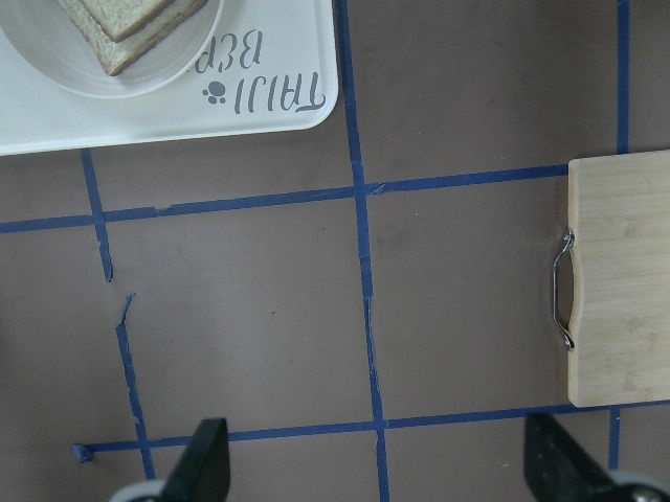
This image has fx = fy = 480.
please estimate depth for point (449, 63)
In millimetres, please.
420 mm.
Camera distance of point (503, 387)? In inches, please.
19.0 in.
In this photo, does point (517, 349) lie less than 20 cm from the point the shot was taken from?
No.
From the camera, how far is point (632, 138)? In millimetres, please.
431 mm.
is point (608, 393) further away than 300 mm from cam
Yes.
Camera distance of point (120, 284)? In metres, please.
0.461 m.
